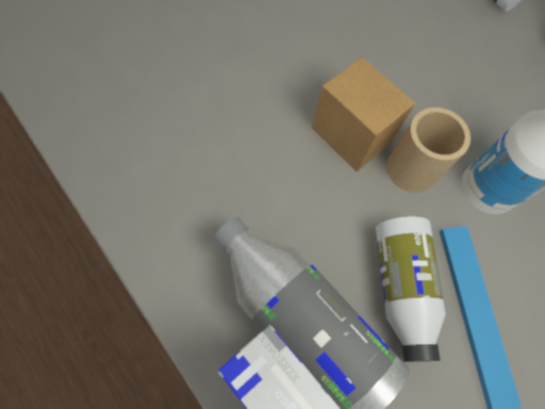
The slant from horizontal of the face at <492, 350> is 0 degrees.
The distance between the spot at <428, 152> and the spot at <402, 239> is 8 cm.
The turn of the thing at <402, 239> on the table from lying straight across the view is 89 degrees.
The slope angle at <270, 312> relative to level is 41 degrees.
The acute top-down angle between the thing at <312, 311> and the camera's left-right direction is 48 degrees.
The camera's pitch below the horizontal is 68 degrees.
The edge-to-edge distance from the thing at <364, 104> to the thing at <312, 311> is 12 cm.
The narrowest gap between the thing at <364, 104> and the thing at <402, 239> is 7 cm.
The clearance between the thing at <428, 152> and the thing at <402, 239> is 4 cm.
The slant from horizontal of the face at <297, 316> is 17 degrees.
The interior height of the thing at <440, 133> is 7 cm.
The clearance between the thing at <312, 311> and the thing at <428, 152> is 14 cm.
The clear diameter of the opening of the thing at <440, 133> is 5 cm.
